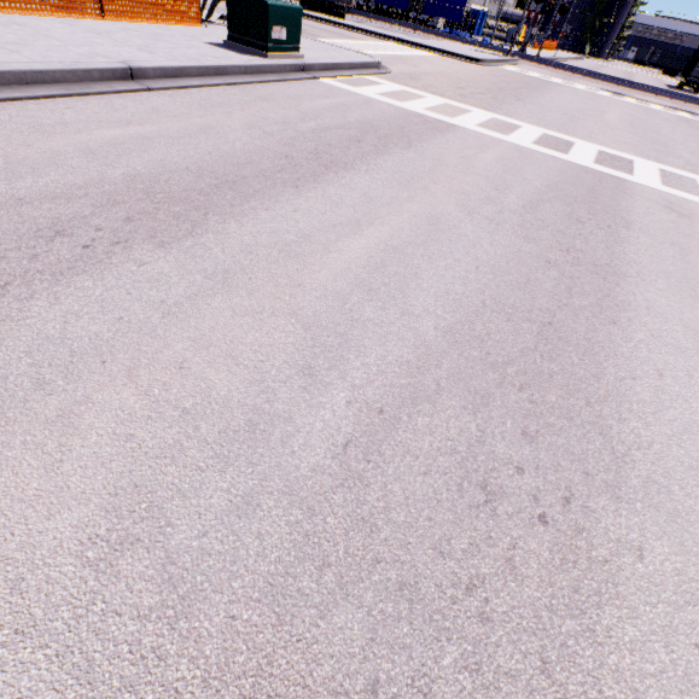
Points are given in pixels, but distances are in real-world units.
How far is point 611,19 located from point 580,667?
108 m

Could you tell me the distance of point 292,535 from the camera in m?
1.81

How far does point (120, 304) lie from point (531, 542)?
9.61ft

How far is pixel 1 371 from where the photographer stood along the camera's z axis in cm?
216

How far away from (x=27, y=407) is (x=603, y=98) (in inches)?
1048

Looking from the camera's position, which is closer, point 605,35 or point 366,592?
point 366,592

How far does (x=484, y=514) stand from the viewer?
2.04 meters

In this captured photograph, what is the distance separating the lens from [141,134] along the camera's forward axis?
200 inches

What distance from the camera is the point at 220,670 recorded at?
1432mm

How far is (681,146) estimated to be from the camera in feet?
40.4

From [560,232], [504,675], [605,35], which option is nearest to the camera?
[504,675]

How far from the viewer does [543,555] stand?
6.36ft

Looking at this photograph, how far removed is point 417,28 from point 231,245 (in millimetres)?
40410

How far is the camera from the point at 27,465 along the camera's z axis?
1.83 metres

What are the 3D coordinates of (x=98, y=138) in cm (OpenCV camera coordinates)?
(-313, -264, 475)

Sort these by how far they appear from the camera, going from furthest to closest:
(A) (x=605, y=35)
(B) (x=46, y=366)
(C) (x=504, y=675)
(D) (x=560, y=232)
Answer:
(A) (x=605, y=35), (D) (x=560, y=232), (B) (x=46, y=366), (C) (x=504, y=675)

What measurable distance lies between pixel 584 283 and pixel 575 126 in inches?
420

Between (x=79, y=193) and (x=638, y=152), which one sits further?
(x=638, y=152)

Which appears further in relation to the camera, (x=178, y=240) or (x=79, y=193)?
(x=79, y=193)

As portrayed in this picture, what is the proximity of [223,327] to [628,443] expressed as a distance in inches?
112

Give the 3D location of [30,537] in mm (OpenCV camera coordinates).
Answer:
(-1321, 779, 1623)

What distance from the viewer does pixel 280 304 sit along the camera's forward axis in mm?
3003

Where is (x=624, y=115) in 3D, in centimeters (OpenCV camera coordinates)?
(1152, -982, 1592)
